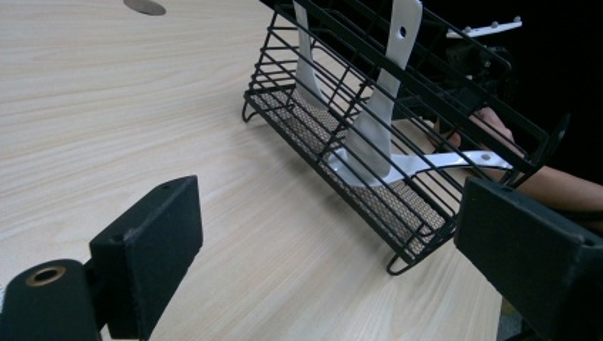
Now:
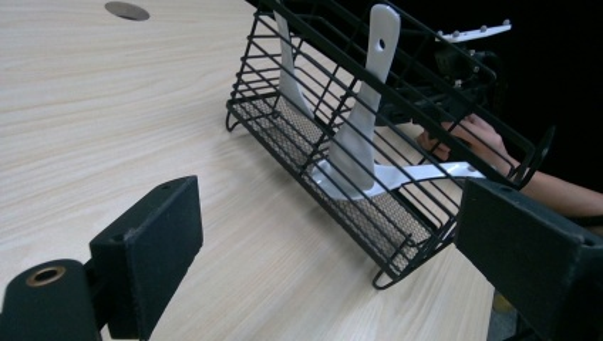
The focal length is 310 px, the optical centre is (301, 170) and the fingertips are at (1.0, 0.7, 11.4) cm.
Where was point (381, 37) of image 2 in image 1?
[402, 25]
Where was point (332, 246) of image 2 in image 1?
[347, 232]
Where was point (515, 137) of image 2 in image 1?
[530, 125]
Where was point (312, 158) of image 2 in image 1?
[329, 146]
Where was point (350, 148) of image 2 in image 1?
[368, 135]
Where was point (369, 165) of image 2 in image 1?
[386, 152]
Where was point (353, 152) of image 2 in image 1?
[371, 139]
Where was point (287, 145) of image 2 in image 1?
[305, 134]
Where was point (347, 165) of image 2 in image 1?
[365, 152]
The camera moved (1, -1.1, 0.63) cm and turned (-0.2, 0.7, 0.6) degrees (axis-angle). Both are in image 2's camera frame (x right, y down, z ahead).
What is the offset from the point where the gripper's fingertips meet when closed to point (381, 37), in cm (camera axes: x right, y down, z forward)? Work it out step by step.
In image 1: (402, 25)
Lens distortion: small
Without the rotation = (402, 25) rotated by (0.2, -0.7, -0.6) degrees = (396, 23)
Parallax in x = 396 − 381 = 15 px
Pixels from centre = 396 − 301 = 95 px
Depth = (focal length × move right − pixels from centre × move ahead) ÷ parallax = (310 × 1 − 95 × 0.63) ÷ 15 = (310 − 59.85) ÷ 15 = 250.15 ÷ 15 = 16.7 cm
Right of the camera = (x − centre x) × depth ÷ focal length = (381 − 301) × 16.7 ÷ 310 = 4.3 cm
Down from the camera = (y − centre y) × depth ÷ focal length = (37 − 170) × 16.7 ÷ 310 = -7.2 cm
From the fingertips = (right, down, depth) − fingertips = (4.3, -7.2, 16.7) − (1.0, 0.7, 11.4) = (3.3, -7.9, 5.3) cm
Is that point where the fingertips would close? no
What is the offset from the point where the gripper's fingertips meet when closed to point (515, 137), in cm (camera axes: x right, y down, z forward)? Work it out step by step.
In image 1: (530, 125)
Lens distortion: small
Without the rotation = (530, 125) rotated by (0.2, -0.7, -0.6) degrees = (524, 122)
Parallax in y = 122 − 137 = -15 px
Pixels from centre = 122 − 170 = -48 px
Depth = (focal length × move down − pixels from centre × move ahead) ÷ parallax = (310 × (-1.1) − (-48) × 0.63) ÷ (-15) = (-341 − (-30.24)) ÷ (-15) = -310.76 ÷ (-15) = 20.7 cm
Right of the camera ≈ 14.5 cm
Down from the camera ≈ -2.3 cm
From the fingertips = (right, down, depth) − fingertips = (14.5, -2.3, 20.7) − (1.0, 0.7, 11.4) = (13.5, -3.0, 9.3) cm
Is that point where the fingertips would close? no
